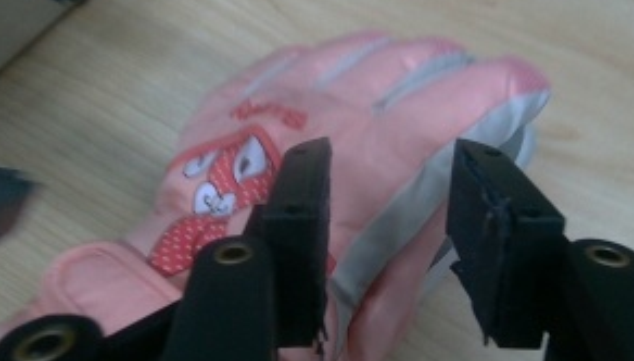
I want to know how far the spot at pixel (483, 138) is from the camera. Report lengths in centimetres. 12.1
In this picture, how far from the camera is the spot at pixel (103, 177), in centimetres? 22.7
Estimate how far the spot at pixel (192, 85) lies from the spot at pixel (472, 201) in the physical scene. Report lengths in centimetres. 19.3
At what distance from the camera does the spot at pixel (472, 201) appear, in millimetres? 85
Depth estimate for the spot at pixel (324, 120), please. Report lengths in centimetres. 13.7
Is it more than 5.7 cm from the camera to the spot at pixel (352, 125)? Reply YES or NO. YES
